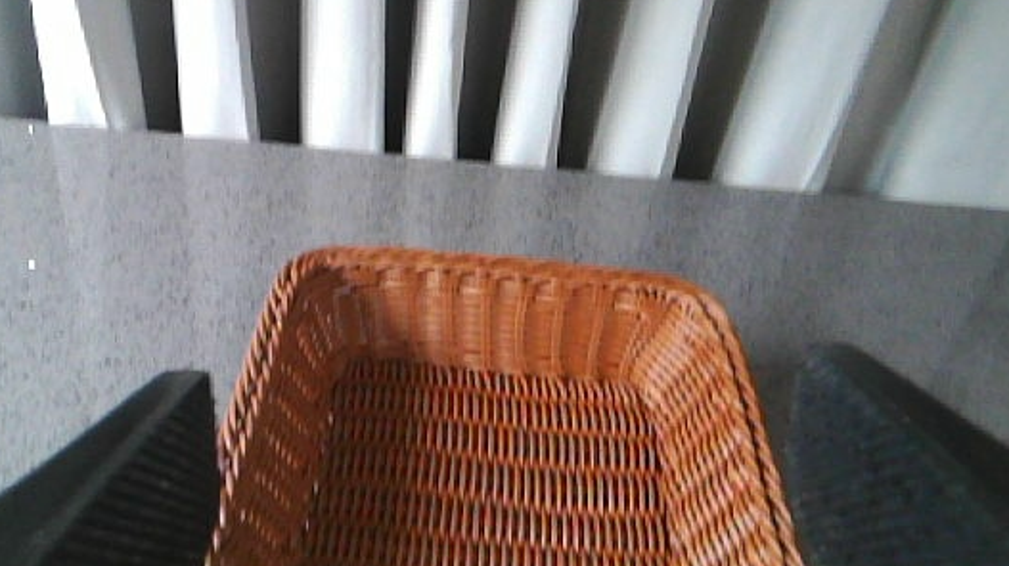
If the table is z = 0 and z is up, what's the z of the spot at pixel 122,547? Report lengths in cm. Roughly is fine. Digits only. 32
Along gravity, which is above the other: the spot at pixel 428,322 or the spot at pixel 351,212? spot at pixel 428,322
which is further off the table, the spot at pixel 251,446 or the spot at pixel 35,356 spot at pixel 251,446
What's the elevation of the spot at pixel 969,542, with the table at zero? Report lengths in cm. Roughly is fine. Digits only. 33
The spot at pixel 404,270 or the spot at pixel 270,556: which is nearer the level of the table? spot at pixel 270,556
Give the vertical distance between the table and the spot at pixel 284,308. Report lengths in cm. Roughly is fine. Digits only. 7
